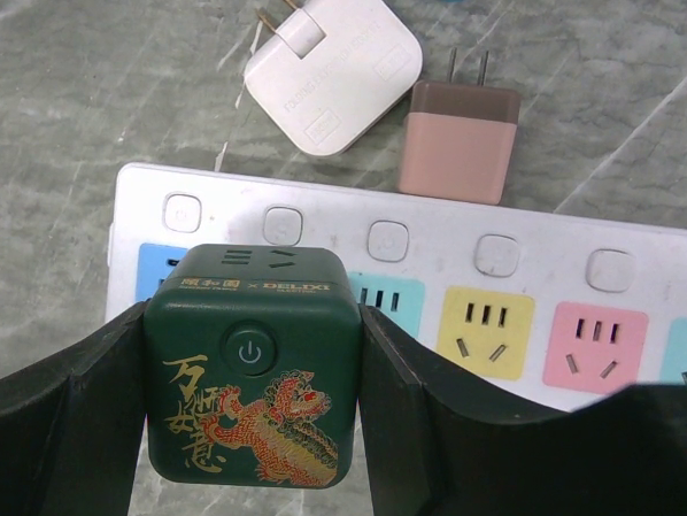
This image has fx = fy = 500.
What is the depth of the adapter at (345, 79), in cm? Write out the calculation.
Actual size: about 5.7 cm
Edges: (288, 17), (380, 117)
Size in the image = sqrt((380 - 288)^2 + (117 - 17)^2) = 136 px
Depth = focal length * actual size / size in the image = 500 * 5.7 / 136 = 21.0 cm
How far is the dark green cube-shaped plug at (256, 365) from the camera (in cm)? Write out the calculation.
Actual size: about 5.4 cm
Edges: (146, 360), (359, 370)
Size in the image = sqrt((359 - 146)^2 + (370 - 360)^2) = 213 px
Depth = focal length * actual size / size in the image = 500 * 5.4 / 213 = 12.7 cm
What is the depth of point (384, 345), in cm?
11.0
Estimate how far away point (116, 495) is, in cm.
11.2
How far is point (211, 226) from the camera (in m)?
0.205
